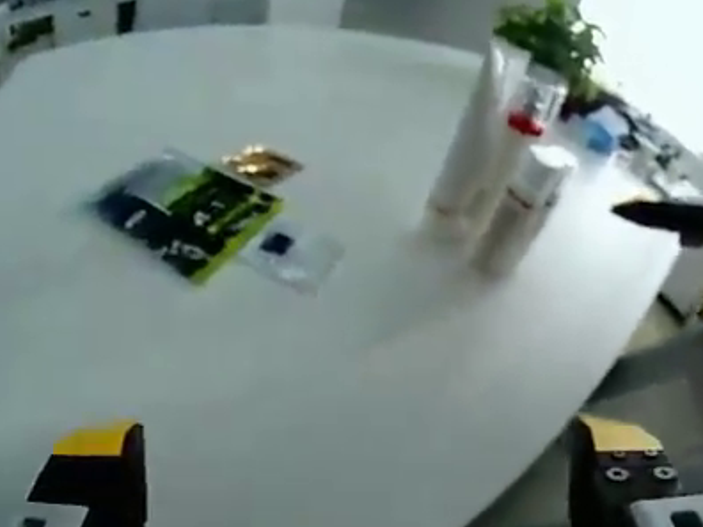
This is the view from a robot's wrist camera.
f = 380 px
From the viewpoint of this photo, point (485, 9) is 2129 millimetres away.
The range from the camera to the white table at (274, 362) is 220 millimetres.
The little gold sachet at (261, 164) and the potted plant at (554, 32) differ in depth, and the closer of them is the little gold sachet.
